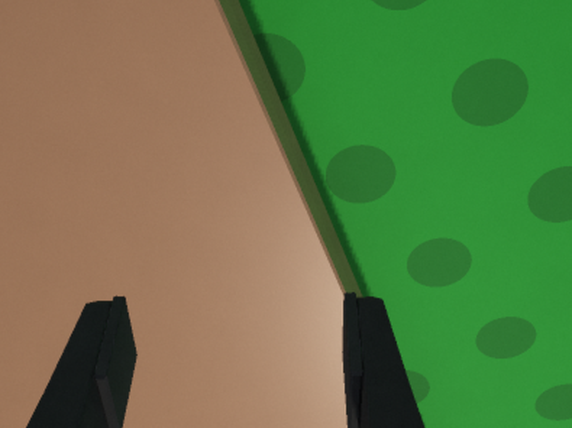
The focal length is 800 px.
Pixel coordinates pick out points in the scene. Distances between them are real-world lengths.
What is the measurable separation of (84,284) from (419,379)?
0.12 m

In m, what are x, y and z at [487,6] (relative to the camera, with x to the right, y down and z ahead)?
(0.050, -0.052, 0.200)

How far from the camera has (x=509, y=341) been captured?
0.27m

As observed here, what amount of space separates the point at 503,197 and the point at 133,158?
0.353ft

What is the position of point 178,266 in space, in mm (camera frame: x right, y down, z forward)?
(-30, 15, 225)

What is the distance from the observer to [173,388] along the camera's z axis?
0.838 ft

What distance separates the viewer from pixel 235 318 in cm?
23.7

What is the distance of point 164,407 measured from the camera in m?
0.26

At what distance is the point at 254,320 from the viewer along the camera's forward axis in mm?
237

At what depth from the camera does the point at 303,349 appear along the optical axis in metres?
0.24

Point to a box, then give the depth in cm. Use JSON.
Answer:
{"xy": [51, 188], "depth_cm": 20.9}

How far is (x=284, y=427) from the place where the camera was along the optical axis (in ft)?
0.87

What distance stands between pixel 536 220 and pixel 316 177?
0.224 ft

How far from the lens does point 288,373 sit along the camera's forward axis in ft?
0.82
